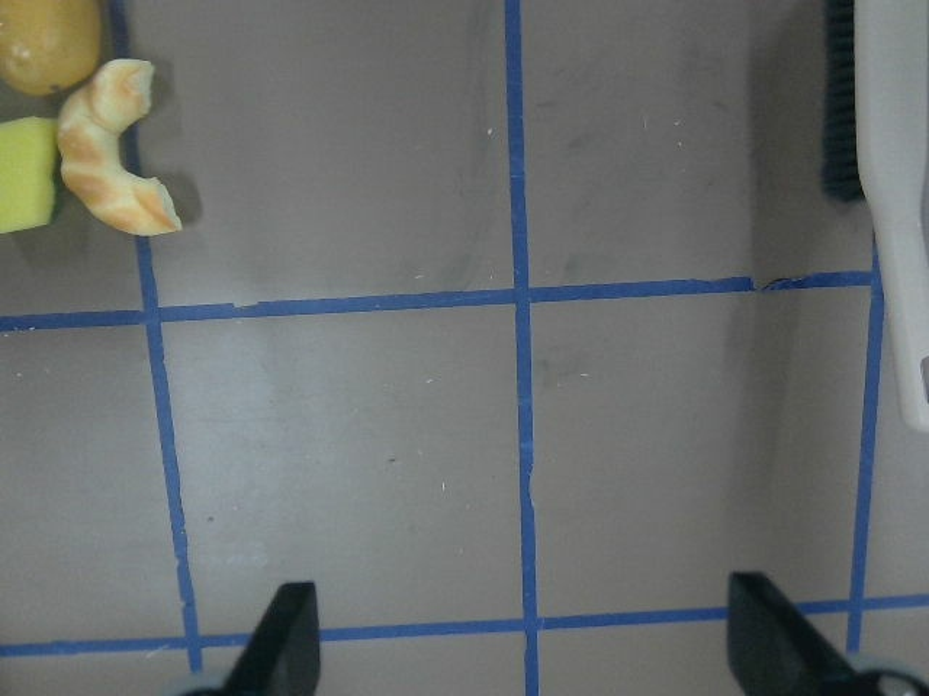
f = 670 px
- How far ahead of the fingertips is the sponge located at (26, 138), measured along the gripper's pointing direction?
(A) 26 cm (B) 16 cm
- A
- For alignment with the sponge located at (26, 138), is a rightward move of the end effector required?
(A) No (B) Yes
- A
